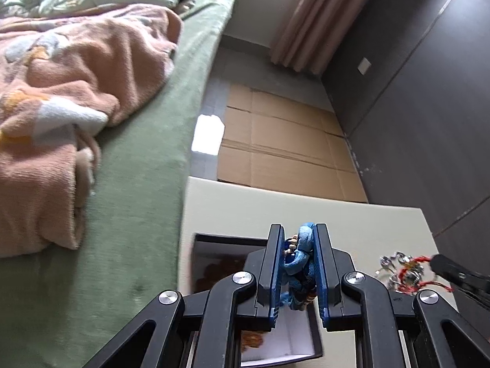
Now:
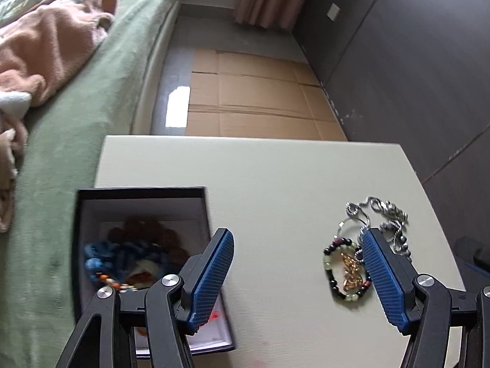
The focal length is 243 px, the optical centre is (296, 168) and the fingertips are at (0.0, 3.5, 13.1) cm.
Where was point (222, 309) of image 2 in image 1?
[307, 324]
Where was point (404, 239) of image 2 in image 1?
[420, 286]
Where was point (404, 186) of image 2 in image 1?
[422, 244]
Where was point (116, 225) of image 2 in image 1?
[208, 263]
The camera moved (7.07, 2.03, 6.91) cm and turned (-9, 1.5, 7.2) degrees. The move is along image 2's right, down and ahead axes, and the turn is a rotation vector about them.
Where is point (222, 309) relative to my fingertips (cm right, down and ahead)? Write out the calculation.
In image 1: (307, 324)
Lens distortion: too large to triangulate
Estimated depth ≈ 12.6 cm
Right of the camera ≈ -4.6 cm
Down from the camera ≈ 8.6 cm
From the fingertips = (right, down, depth) − fingertips = (-4.6, 8.6, 12.6) − (0.0, 3.5, 13.1) = (-4.6, 5.1, -0.5) cm
Between the fingers? no
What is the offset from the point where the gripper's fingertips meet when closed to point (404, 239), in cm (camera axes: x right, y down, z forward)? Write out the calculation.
In image 1: (420, 286)
Lens distortion: too large to triangulate
Estimated depth ≈ 27.3 cm
Right of the camera ≈ 13.5 cm
Down from the camera ≈ 8.8 cm
From the fingertips = (right, down, depth) − fingertips = (13.5, 8.8, 27.3) − (0.0, 3.5, 13.1) = (13.5, 5.3, 14.2) cm
Between the fingers? no
